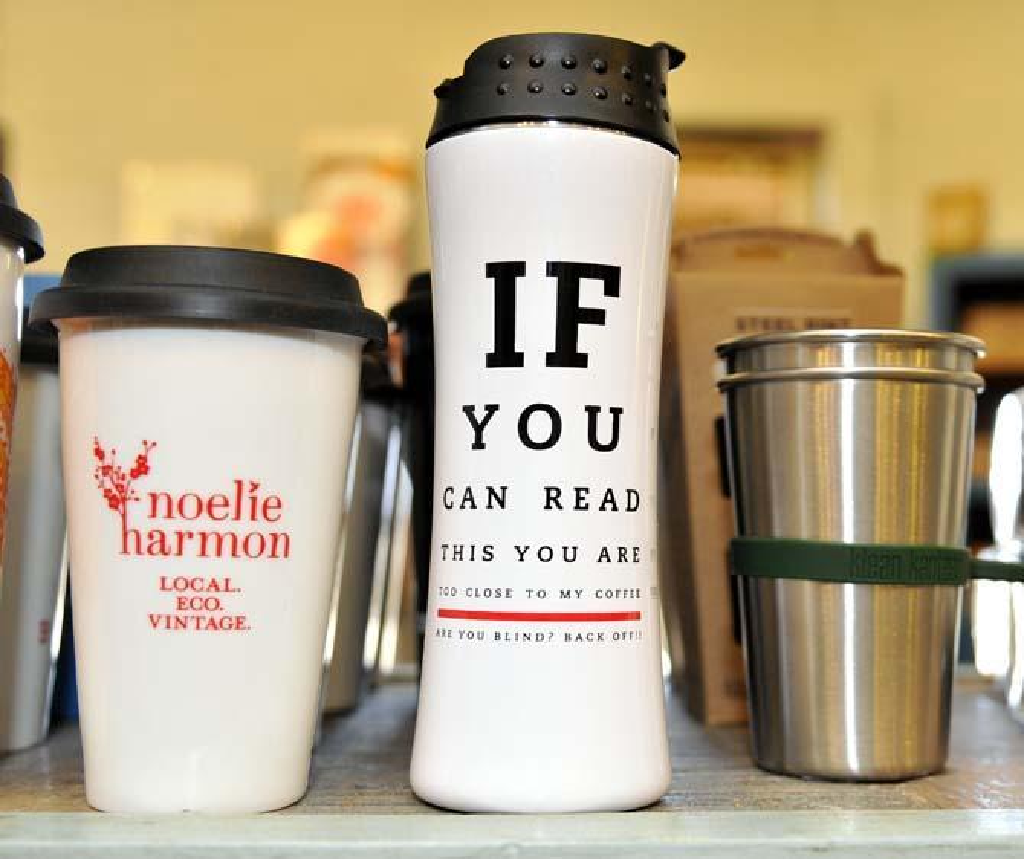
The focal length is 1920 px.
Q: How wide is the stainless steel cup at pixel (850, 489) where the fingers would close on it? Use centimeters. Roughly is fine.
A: 7 cm
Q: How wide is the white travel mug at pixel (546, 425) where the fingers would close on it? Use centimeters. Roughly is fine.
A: 6 cm
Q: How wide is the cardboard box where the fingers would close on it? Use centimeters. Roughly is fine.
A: 10 cm
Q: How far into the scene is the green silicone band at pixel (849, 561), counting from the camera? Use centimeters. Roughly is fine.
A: 59 cm
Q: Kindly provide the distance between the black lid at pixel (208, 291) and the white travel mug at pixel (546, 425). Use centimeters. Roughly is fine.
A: 10 cm
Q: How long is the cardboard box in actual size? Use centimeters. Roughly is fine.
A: 19 cm
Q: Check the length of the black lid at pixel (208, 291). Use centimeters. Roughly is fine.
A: 9 cm
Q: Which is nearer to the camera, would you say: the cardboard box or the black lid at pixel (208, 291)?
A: the black lid
